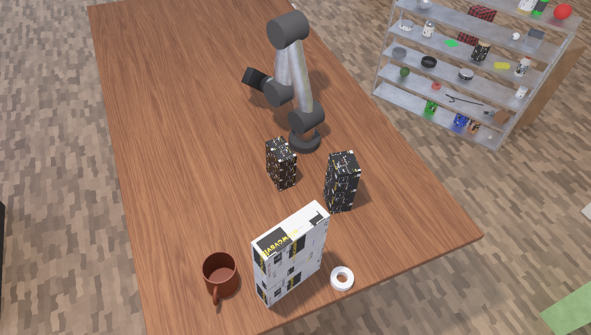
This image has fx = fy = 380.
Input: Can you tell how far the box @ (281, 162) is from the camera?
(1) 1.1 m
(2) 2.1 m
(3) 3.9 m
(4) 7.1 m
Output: (1) 1.1 m
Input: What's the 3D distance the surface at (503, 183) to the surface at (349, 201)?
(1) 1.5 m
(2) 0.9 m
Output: (1) 1.5 m
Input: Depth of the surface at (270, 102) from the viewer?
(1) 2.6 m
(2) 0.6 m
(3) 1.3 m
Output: (3) 1.3 m
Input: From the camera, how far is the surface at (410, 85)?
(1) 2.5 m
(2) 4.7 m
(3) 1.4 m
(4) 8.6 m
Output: (1) 2.5 m
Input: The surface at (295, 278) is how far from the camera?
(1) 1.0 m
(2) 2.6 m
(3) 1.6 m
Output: (1) 1.0 m
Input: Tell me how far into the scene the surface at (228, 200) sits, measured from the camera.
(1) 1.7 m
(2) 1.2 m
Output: (2) 1.2 m
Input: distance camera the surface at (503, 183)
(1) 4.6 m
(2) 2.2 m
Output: (2) 2.2 m
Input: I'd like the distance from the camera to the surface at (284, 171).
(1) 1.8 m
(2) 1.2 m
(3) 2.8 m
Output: (2) 1.2 m
